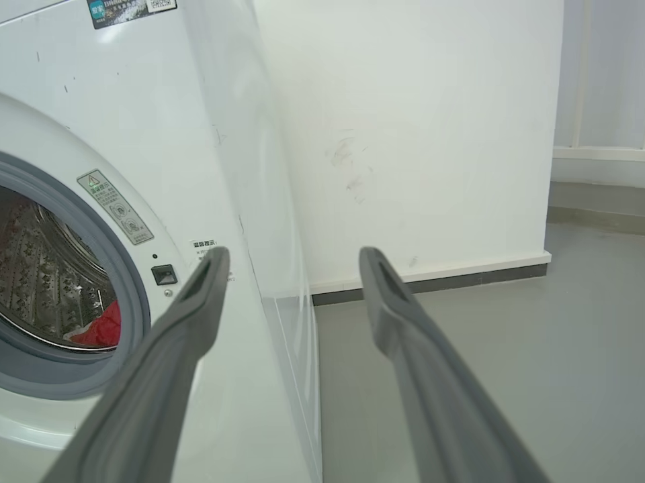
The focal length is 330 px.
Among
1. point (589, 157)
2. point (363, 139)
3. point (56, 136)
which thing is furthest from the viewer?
point (589, 157)

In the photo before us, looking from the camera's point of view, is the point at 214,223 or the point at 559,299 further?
the point at 559,299

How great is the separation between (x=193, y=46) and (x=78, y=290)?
0.67m

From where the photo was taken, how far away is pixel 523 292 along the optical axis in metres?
0.99

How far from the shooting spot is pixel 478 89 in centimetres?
84.8

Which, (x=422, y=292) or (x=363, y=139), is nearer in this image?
(x=363, y=139)

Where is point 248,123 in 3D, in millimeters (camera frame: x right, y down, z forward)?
(-89, -145, 396)

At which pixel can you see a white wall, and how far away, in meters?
(418, 135), 0.885 meters

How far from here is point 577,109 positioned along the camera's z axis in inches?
53.18

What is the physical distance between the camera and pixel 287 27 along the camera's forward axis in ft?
2.55

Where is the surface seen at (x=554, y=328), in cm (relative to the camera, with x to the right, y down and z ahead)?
(56.3, 21.2, 84.9)

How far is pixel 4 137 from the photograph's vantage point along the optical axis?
0.886 feet

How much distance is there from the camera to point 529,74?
83.7 cm

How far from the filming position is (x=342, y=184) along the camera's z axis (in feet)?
3.05

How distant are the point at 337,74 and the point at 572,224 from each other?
1.05 meters

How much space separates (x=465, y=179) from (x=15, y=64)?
94.3cm

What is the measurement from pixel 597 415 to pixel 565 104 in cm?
119.3

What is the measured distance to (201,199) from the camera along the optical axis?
0.931ft
